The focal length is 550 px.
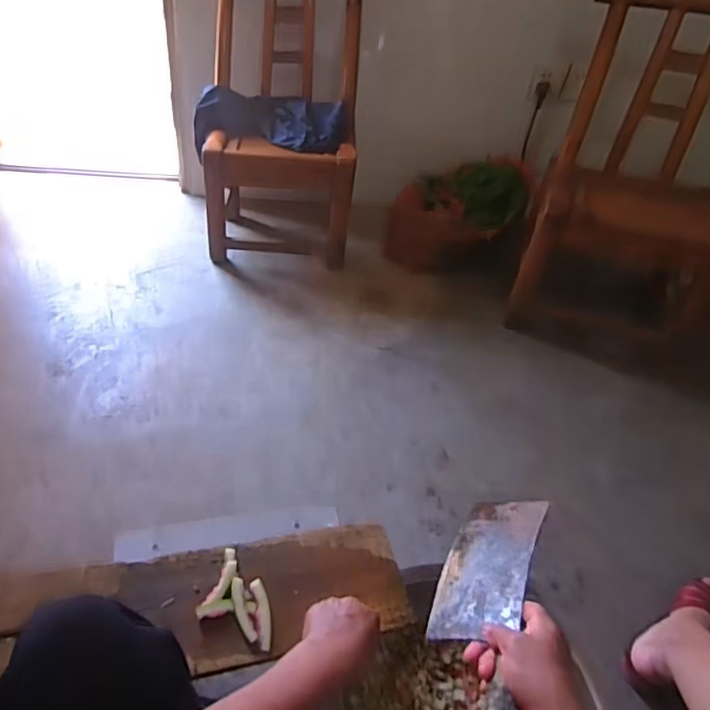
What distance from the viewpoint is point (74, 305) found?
1303 mm

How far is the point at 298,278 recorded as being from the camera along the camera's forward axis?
1.46 meters

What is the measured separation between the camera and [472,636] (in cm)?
59.6

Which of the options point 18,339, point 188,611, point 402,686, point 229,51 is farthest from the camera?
point 229,51

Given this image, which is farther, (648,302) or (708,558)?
(648,302)

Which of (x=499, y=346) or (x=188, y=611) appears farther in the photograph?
(x=499, y=346)

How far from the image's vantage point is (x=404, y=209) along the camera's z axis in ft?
4.88

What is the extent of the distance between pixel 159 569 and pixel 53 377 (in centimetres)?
65.3

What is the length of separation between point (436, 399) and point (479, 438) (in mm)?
114

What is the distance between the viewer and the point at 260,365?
1229 mm

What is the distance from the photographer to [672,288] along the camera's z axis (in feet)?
4.68

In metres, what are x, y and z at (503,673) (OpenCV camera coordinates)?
(0.123, 0.279, 0.527)

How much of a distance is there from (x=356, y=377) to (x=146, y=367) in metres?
0.47

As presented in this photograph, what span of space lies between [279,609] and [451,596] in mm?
202

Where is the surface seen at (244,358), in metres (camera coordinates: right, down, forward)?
(-0.266, 0.008, 1.241)

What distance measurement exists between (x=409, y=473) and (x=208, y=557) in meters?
0.49

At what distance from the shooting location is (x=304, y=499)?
1.02 m

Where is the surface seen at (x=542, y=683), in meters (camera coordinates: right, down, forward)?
(0.148, 0.273, 0.505)

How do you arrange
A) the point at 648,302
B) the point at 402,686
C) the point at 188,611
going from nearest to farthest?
the point at 188,611 < the point at 402,686 < the point at 648,302

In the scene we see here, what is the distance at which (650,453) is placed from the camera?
1.18 m

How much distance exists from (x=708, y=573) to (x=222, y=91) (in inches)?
55.49

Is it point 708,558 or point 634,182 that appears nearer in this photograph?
point 708,558

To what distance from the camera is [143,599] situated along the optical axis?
65.4cm
